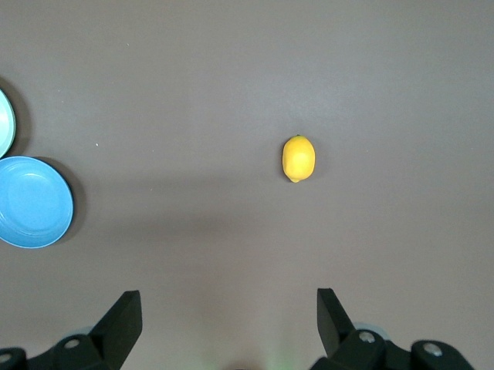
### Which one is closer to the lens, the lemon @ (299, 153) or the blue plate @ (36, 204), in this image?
That's the lemon.

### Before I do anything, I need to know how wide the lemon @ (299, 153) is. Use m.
About 0.058 m across.

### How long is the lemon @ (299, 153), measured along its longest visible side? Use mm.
It comes to about 87 mm.

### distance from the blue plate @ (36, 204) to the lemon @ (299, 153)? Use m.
About 0.557 m.

